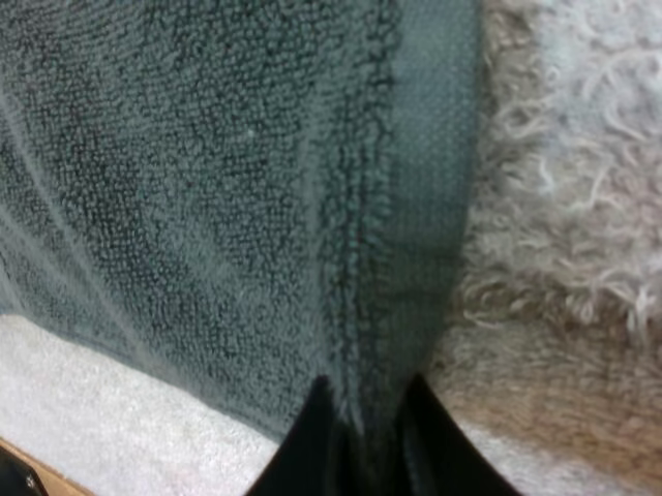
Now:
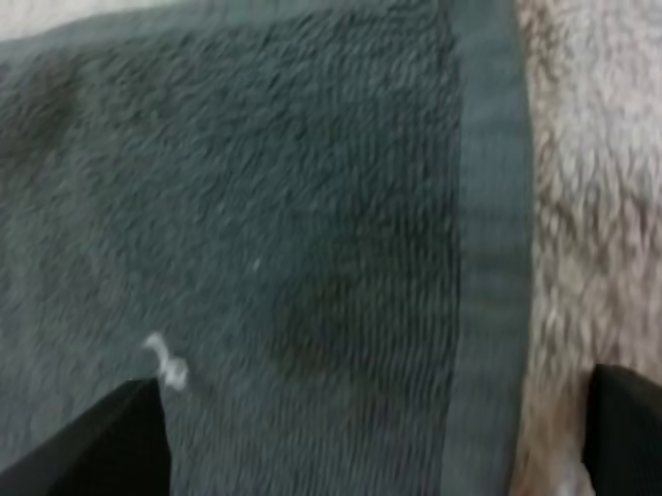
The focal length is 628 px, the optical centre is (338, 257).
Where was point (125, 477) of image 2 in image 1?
on the gripper
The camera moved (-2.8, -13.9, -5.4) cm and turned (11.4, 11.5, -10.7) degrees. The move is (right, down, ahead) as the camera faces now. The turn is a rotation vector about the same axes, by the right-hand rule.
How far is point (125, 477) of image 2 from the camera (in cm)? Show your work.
Same point in image 1: it moves with the camera, so can't triangulate
Depth by eye ≈ 9.0 cm
